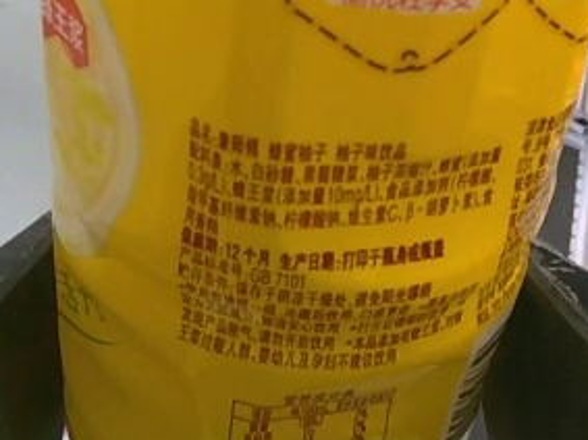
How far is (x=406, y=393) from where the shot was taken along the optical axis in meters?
0.099

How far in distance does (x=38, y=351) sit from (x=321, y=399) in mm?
45

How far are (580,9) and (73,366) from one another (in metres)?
0.077

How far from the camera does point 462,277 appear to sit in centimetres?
9.1

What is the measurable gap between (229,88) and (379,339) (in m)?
0.034

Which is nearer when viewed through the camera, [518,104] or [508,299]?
[518,104]

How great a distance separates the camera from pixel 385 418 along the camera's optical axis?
0.328 feet

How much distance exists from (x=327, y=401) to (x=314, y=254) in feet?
0.070

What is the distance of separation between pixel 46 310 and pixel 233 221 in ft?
0.164

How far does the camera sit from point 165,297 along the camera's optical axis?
0.293ft

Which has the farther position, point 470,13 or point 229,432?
point 229,432

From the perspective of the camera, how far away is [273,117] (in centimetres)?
7.4

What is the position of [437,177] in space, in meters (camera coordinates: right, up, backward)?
(0.014, 0.004, -0.081)

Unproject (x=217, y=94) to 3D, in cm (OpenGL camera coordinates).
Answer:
(-0.7, 1.2, -7.4)

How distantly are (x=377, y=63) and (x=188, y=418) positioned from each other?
5.0cm

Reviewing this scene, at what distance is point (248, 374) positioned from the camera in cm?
9.2

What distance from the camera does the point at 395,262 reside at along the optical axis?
85 millimetres

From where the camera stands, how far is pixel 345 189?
0.079 m

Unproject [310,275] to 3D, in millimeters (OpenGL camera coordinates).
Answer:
(2, -5, -83)

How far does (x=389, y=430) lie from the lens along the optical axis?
0.335 feet

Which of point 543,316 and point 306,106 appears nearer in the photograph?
point 306,106
